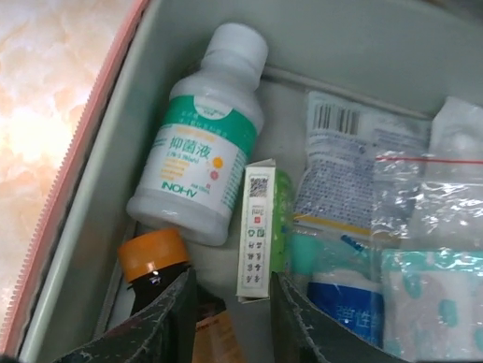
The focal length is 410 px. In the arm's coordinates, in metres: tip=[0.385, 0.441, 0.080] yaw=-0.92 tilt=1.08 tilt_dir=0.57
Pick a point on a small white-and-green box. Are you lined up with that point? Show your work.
Small white-and-green box: pixel (255, 229)
Going straight down, the gripper lands at: (219, 290)
Gap right in the image ≈ 0.012 m
Gap up in the image ≈ 0.025 m
Image right, in the arm's axes = (cos(yaw), sin(yaw)) = (cos(-0.92), sin(-0.92)) = (0.606, -0.796)
Image up, in the arm's axes = (-sin(yaw), cos(yaw)) = (0.796, 0.606)
Move = gap right * image right + gap up * image up = 0.012 * (0.606, -0.796) + 0.025 * (0.796, 0.606) = (0.027, 0.006) m
Goal = tip + move = (0.385, 0.441) + (0.027, 0.006) = (0.412, 0.447) m
Distance to move = sqrt(0.027^2 + 0.006^2) = 0.028 m
Lined up (within 0.02 m)? 0.028 >= 0.02, so no
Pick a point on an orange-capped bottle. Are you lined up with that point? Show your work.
Orange-capped bottle: pixel (154, 254)
Going straight down, the gripper lands at: (219, 290)
Gap right in the image ≈ -0.029 m
Gap up in the image ≈ 0.011 m
Image right, in the arm's axes = (cos(yaw), sin(yaw)) = (cos(-0.92), sin(-0.92)) = (0.606, -0.796)
Image up, in the arm's axes = (-sin(yaw), cos(yaw)) = (0.796, 0.606)
Move = gap right * image right + gap up * image up = -0.029 * (0.606, -0.796) + 0.011 * (0.796, 0.606) = (-0.009, 0.030) m
Goal = tip + move = (0.385, 0.441) + (-0.009, 0.030) = (0.376, 0.471) m
Distance to move = sqrt((-0.009)^2 + 0.030^2) = 0.031 m
Lined up (within 0.02 m)? 0.031 >= 0.02, so no
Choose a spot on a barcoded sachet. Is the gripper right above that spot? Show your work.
Barcoded sachet: pixel (333, 159)
Going straight down, the gripper lands at: (219, 290)
Gap right in the image ≈ 0.055 m
Gap up in the image ≈ 0.065 m
Image right, in the arm's axes = (cos(yaw), sin(yaw)) = (cos(-0.92), sin(-0.92)) = (0.606, -0.796)
Image up, in the arm's axes = (-sin(yaw), cos(yaw)) = (0.796, 0.606)
Move = gap right * image right + gap up * image up = 0.055 * (0.606, -0.796) + 0.065 * (0.796, 0.606) = (0.085, -0.004) m
Goal = tip + move = (0.385, 0.441) + (0.085, -0.004) = (0.470, 0.437) m
Distance to move = sqrt(0.085^2 + (-0.004)^2) = 0.085 m
Lined up (within 0.02 m)? 0.085 >= 0.02, so no
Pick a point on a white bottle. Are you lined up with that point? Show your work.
White bottle: pixel (198, 139)
Going straight down, the gripper lands at: (219, 290)
Gap right in the image ≈ -0.014 m
Gap up in the image ≈ 0.059 m
Image right, in the arm's axes = (cos(yaw), sin(yaw)) = (cos(-0.92), sin(-0.92)) = (0.606, -0.796)
Image up, in the arm's axes = (-sin(yaw), cos(yaw)) = (0.796, 0.606)
Move = gap right * image right + gap up * image up = -0.014 * (0.606, -0.796) + 0.059 * (0.796, 0.606) = (0.038, 0.047) m
Goal = tip + move = (0.385, 0.441) + (0.038, 0.047) = (0.423, 0.488) m
Distance to move = sqrt(0.038^2 + 0.047^2) = 0.060 m
Lined up (within 0.02 m)? 0.060 >= 0.02, so no
